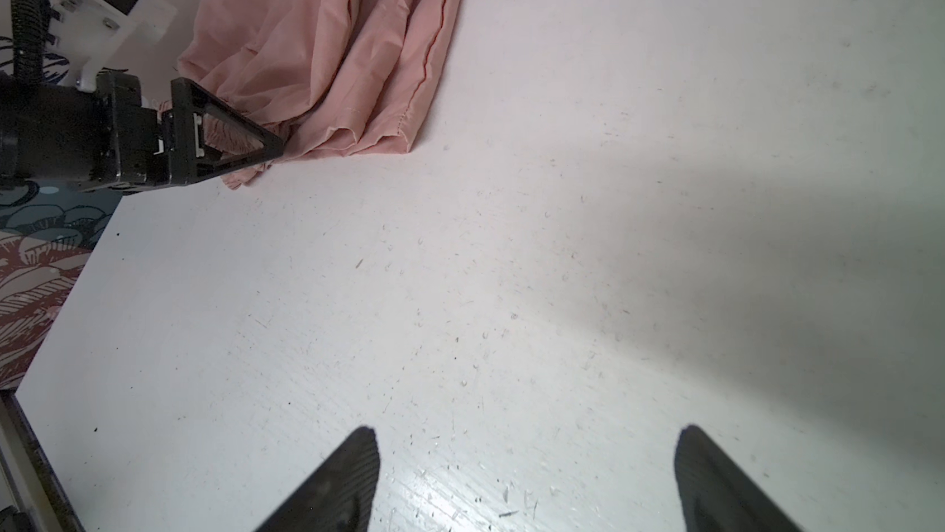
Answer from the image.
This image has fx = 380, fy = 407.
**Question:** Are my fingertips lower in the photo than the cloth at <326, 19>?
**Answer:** yes

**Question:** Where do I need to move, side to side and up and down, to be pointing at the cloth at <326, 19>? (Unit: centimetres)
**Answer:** left: 17.7 cm / up: 9.3 cm

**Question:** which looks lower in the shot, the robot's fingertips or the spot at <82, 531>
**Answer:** the spot at <82, 531>

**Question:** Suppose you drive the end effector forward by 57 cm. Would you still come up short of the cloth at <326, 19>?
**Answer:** no

